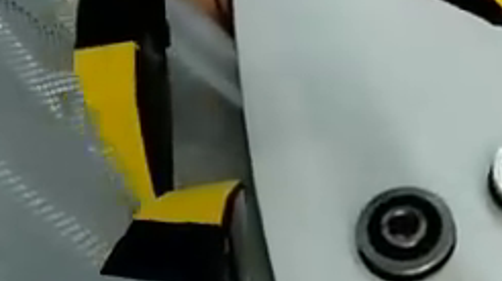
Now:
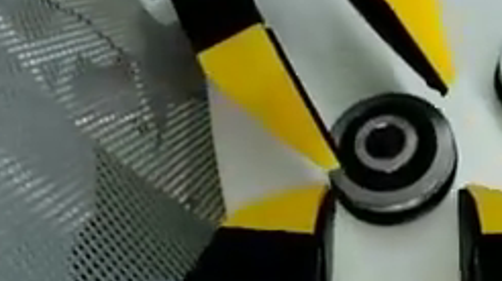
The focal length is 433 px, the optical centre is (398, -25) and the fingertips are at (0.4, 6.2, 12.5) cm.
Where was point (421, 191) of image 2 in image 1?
[428, 261]
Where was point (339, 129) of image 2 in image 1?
[368, 212]
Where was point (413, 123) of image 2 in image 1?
[425, 212]
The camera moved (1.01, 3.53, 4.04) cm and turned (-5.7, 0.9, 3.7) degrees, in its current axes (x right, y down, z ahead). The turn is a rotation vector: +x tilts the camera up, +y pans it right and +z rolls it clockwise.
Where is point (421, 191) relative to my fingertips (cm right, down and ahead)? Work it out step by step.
Same point in image 1: (428, 261)
Lens distortion: too large to triangulate
Estimated depth: about 11.5 cm
Right of the camera: about 0.7 cm
Down from the camera: about 6.3 cm
Offset = (right, down, depth) - fingertips = (0.7, 6.3, 11.5) - (0.4, 6.2, 12.5) = (0.3, 0.1, -1.0) cm
Between the fingers? yes
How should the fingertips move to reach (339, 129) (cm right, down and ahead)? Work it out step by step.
Same point in image 1: (368, 212)
Lens distortion: noticeable, but triangulation still works here
Corrected for the turn = (368, 212) rotated by (5.7, -0.9, -3.7) degrees = (376, 161)
Disparity in x = 376 - 339 = 37 px
Pixels from centre = 376 - 398 = -22 px
Depth = (focal length * move right - pixels from centre * move ahead) / disparity = (433 * 1.01 - (-22) * 4.04) / 37 = (437.33 - (-88.88)) / 37 = 526.21 / 37 = 14.2 cm
Right of the camera: about -2.0 cm
Down from the camera: about 5.3 cm
Offset = (right, down, depth) - fingertips = (-2.0, 5.3, 14.2) - (0.4, 6.2, 12.5) = (-2.4, -0.9, 1.7) cm
Between the fingers? no
